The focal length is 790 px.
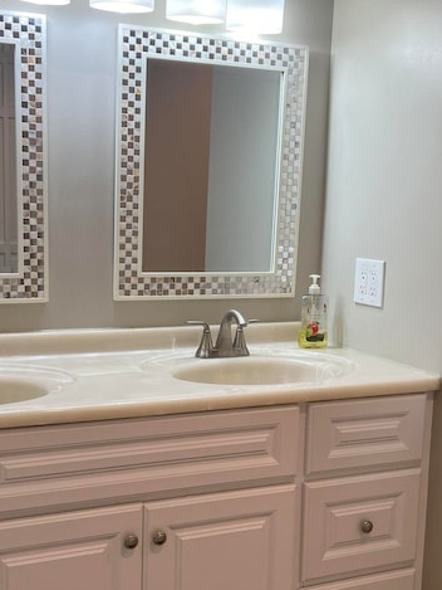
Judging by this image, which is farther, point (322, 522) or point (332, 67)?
point (332, 67)

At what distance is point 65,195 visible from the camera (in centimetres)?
206

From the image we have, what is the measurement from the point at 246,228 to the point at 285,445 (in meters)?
0.74

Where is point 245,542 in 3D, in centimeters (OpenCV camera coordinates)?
(5, 55, 175)

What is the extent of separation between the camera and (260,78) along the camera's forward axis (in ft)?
7.41

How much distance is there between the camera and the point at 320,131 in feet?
7.72

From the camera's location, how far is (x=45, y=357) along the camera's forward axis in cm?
202

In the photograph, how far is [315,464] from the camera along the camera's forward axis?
1814mm

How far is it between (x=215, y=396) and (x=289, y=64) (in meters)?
1.08

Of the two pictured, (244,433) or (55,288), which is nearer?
(244,433)

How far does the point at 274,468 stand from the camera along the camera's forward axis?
5.80 ft

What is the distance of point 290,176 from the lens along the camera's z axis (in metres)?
2.32

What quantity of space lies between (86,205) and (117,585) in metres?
0.97

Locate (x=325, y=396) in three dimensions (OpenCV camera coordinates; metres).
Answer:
(0.24, 0.23, 1.79)

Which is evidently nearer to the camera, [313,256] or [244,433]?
[244,433]

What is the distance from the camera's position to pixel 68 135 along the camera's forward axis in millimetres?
2045

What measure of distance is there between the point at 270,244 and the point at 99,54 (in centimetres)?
71

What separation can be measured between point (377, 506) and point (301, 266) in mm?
771

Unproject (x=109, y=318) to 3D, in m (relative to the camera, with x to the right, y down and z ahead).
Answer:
(-0.30, 0.07, 2.15)

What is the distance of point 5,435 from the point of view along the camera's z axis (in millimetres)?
1496

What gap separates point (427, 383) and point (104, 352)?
2.74 feet
